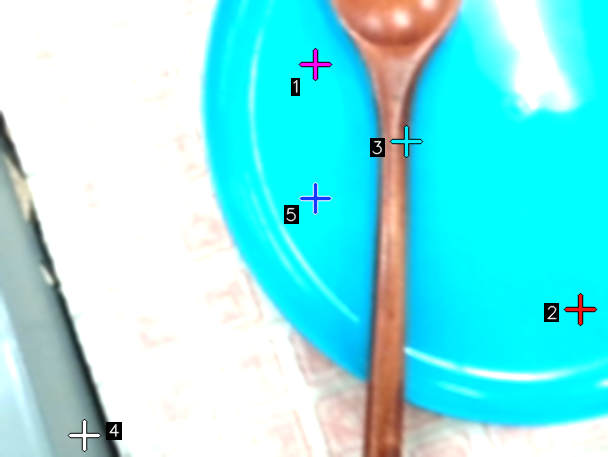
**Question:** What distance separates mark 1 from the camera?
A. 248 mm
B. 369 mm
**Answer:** A

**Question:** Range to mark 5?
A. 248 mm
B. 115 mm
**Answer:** A

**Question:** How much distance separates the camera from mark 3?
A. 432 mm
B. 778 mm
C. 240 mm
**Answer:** C

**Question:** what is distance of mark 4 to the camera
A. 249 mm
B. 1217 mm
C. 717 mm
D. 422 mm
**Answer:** A

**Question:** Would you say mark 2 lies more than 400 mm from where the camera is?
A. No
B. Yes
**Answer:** A

